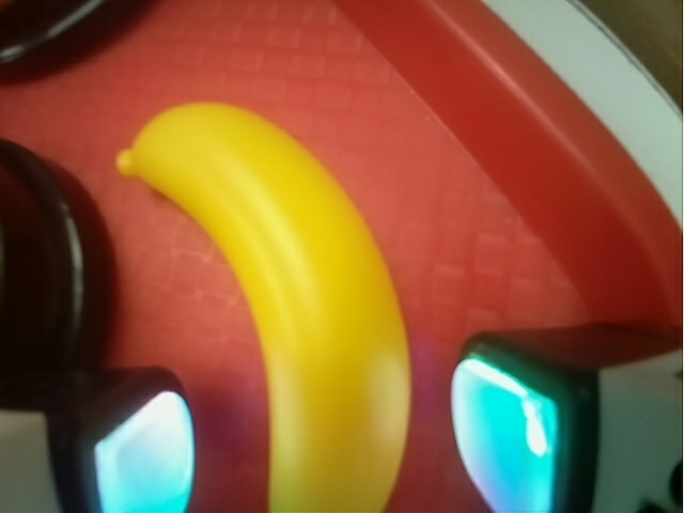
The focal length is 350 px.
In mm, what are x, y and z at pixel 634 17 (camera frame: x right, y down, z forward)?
(86, -68, 83)

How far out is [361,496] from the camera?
0.168ft

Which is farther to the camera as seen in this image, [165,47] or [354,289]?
[165,47]

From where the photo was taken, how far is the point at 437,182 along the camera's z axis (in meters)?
0.077

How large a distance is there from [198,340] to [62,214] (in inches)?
1.54

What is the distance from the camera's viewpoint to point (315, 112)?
0.083 m

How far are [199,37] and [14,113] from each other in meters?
0.058

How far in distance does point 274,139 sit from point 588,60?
0.087 metres

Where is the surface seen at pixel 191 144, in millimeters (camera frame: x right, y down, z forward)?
(-23, -20, 61)

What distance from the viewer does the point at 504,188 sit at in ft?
0.243

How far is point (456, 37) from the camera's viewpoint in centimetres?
6.6

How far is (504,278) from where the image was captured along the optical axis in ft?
0.238

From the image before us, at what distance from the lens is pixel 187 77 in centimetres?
8.8

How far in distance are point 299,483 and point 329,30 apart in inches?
3.89

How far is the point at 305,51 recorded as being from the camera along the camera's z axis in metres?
0.087

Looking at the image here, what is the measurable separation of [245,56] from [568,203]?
8.2 cm

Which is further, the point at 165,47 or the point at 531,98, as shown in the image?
the point at 165,47

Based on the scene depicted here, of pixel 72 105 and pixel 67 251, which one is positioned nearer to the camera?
pixel 67 251

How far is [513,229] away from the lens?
7.4cm

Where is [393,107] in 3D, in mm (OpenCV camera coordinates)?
(16, -36, 82)

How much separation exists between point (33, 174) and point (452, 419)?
103 mm
